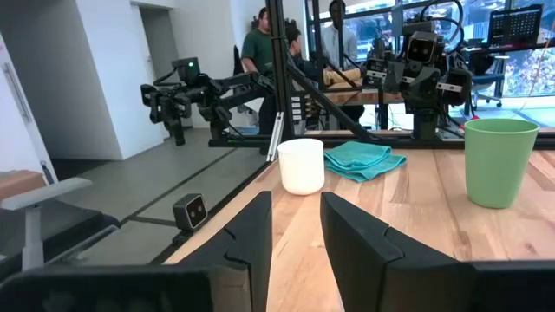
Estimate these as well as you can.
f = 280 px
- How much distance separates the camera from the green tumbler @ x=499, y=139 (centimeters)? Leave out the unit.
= 38.6
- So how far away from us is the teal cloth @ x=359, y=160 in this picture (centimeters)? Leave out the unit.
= 62.6
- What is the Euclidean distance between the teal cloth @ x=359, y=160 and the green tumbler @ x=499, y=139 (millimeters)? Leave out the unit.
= 273
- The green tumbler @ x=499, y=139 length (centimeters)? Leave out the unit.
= 13.6
